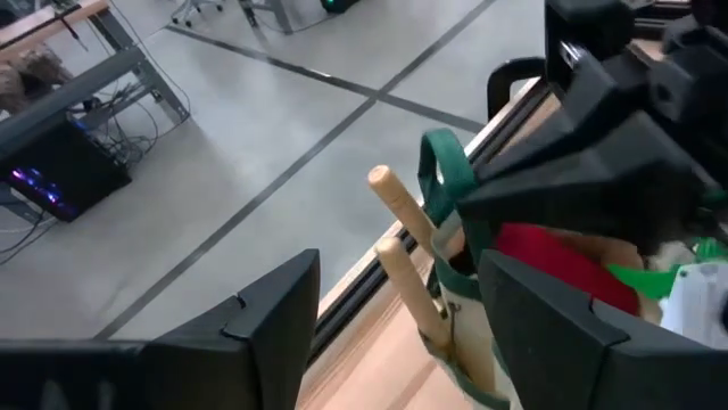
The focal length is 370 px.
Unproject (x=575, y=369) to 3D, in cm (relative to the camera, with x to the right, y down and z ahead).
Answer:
(3.7, 2.9, 6.5)

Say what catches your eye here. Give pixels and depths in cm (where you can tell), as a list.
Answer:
- green sprayer (666, 279)
- red shears (545, 256): 16.5 cm

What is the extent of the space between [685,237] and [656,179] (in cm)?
3.0

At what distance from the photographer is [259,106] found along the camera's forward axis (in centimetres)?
247.9

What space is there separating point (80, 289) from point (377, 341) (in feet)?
6.87

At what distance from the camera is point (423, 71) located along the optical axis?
85.97 inches

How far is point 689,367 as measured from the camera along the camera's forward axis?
0.04 m

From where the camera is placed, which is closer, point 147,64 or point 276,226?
point 276,226

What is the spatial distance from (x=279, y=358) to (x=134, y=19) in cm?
515.4

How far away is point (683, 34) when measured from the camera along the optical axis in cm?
13.5

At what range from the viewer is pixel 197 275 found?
66.17 inches

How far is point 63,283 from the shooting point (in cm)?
190.9

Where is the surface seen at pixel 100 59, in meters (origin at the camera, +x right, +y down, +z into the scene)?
(-1.775, -0.990, 2.434)

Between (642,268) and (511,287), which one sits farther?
(642,268)

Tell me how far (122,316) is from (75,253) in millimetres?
697

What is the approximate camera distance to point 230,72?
295.7 cm

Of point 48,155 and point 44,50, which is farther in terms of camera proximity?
point 44,50

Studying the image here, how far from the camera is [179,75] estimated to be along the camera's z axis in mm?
3182
